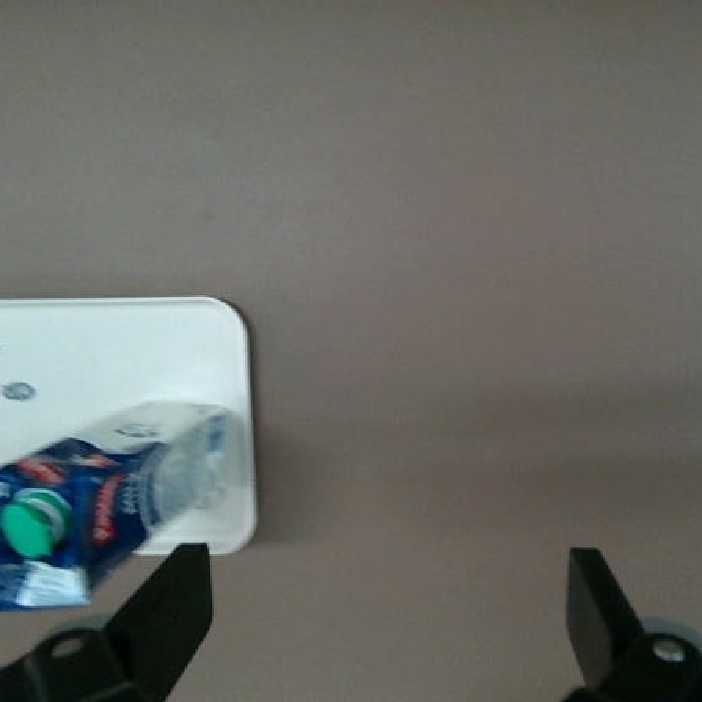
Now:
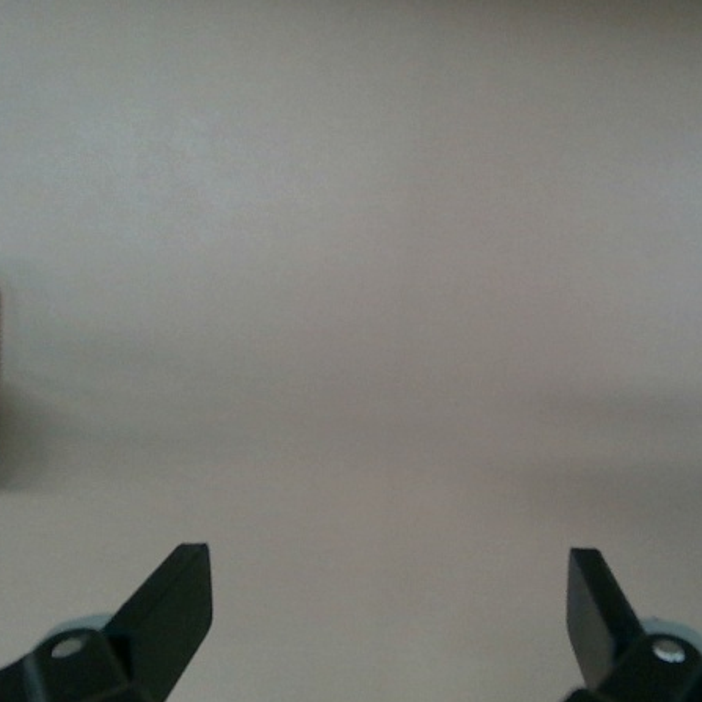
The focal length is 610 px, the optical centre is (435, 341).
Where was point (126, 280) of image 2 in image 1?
[392, 297]
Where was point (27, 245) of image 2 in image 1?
[282, 274]
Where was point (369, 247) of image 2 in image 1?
[655, 227]
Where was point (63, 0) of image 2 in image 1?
[305, 9]
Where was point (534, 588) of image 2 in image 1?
out of view
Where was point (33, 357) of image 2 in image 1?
[296, 394]
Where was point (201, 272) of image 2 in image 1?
[474, 278]
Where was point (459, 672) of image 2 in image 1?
out of view
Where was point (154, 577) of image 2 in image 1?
on the gripper
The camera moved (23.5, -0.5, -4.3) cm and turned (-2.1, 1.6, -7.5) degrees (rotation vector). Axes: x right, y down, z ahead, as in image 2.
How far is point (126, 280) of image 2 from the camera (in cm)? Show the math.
Same point in image 1: (392, 297)
Lens distortion: small
With the camera's turn undone = (392, 297) rotated by (2.1, -1.6, 7.5) degrees = (382, 268)
Shift in x = 382 − 126 = 256 px
Pixels from centre = 382 − 435 = -53 px
Depth = (focal length × move right − pixels from centre × move ahead) ÷ shift = (610 × 23.5 − (-53) × (-4.3)) ÷ 256 = (14335 − 227.9) ÷ 256 = 14107.1 ÷ 256 = 55.1 cm
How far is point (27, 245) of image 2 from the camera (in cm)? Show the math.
Same point in image 1: (282, 274)
Lens distortion: small
With the camera's turn undone = (282, 274) rotated by (2.1, -1.6, 7.5) degrees = (275, 230)
Shift in x = 275 − 27 = 248 px
Pixels from centre = 275 − 435 = -160 px
Depth = (focal length × move right − pixels from centre × move ahead) ÷ shift = (610 × 23.5 − (-160) × (-4.3)) ÷ 248 = (14335 − 688) ÷ 248 = 13647 ÷ 248 = 55.0 cm
